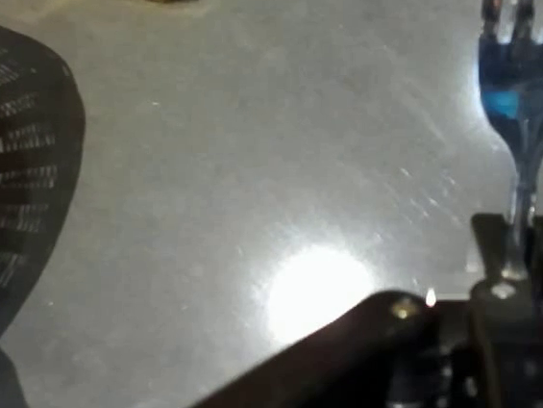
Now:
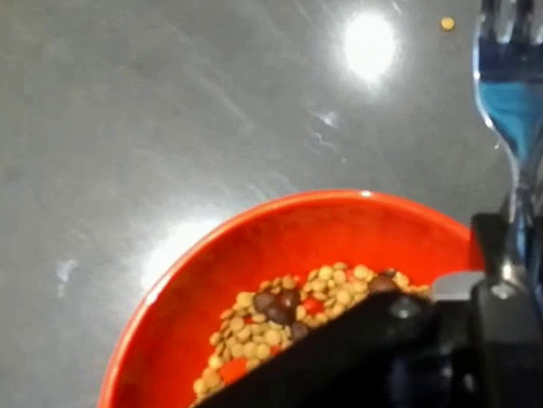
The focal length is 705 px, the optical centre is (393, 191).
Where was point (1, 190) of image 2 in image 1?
[209, 186]
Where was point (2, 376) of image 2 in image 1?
[191, 367]
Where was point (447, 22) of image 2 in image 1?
out of view
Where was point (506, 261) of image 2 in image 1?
on the gripper
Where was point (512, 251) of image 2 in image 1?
on the gripper
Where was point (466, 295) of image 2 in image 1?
on the gripper
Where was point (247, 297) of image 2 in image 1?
hidden
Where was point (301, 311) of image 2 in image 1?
hidden
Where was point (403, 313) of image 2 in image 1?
on the gripper
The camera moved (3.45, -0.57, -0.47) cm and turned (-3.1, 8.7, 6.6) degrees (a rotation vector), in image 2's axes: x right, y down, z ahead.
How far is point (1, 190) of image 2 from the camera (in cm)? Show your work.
Match in image 1: (209, 186)
Lens distortion: small
With the camera's turn undone = (209, 186) rotated by (3.1, -8.7, -6.6) degrees = (87, 175)
Parallax in x = 87 - 1 = 86 px
Pixels from centre = 87 - 393 = -306 px
Depth = (focal length * move right - pixels from centre * move ahead) / parallax = (705 * 3.45 - (-306) * (-0.47)) / 86 = (2432.25 - 143.82) / 86 = 2288.43 / 86 = 26.6 cm
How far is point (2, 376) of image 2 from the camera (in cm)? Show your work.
Match in image 1: (191, 367)
Lens distortion: small
With the camera's turn undone = (191, 367) rotated by (3.1, -8.7, -6.6) degrees = (94, 365)
Parallax in x = 94 - 2 = 92 px
Pixels from centre = 94 - 393 = -299 px
Depth = (focal length * move right - pixels from centre * move ahead) / parallax = (705 * 3.45 - (-299) * (-0.47)) / 92 = (2432.25 - 140.53) / 92 = 2291.72 / 92 = 24.9 cm
